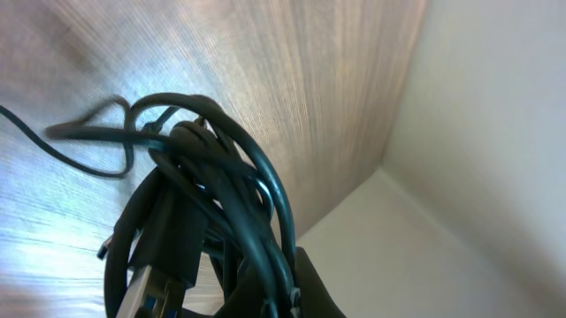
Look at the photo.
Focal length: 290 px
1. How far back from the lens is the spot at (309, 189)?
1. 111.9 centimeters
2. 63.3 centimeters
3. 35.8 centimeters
2. 63.3 centimeters
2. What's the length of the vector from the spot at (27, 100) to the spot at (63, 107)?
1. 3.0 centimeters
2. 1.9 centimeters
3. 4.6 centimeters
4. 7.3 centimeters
2. 1.9 centimeters
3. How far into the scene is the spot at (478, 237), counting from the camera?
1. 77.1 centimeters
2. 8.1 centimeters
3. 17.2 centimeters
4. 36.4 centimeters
1. 77.1 centimeters
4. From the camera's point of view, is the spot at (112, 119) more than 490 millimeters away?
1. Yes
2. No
2. No
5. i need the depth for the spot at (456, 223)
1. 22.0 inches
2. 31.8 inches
2. 31.8 inches
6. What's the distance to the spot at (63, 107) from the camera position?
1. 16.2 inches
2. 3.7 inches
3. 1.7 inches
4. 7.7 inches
4. 7.7 inches
